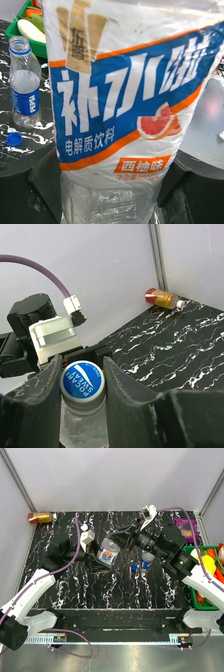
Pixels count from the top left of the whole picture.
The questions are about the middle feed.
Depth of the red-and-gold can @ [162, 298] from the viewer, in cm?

79.9 cm.

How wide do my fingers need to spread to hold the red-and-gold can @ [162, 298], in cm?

6.7 cm.

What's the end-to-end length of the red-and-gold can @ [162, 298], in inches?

7.3 in.

